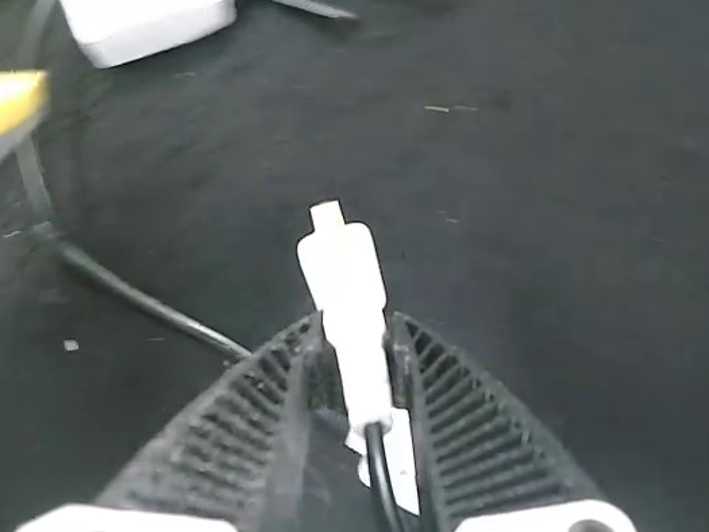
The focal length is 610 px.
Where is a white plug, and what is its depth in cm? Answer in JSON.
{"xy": [338, 258], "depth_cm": 12.1}
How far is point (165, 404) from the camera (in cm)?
20.7
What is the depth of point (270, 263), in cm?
21.7
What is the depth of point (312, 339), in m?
0.113
